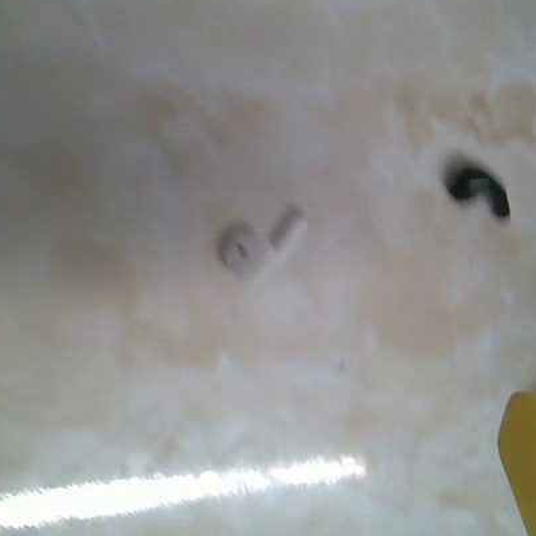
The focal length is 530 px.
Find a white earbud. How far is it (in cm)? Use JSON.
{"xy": [257, 242], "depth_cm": 17.7}
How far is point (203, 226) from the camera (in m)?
0.17
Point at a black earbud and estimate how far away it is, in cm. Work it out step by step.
Position in the image: (477, 183)
Edges: (446, 173), (509, 200)
Size in pixels = √((509 - 446)² + (200 - 173)²) = 69 px
Real size ≈ 2.7 cm
Distance from the camera = focal length · real size / size in pixels = 530 · 2.7 / 69 = 20.7 cm
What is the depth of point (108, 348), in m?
0.16
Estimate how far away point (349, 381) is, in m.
0.19
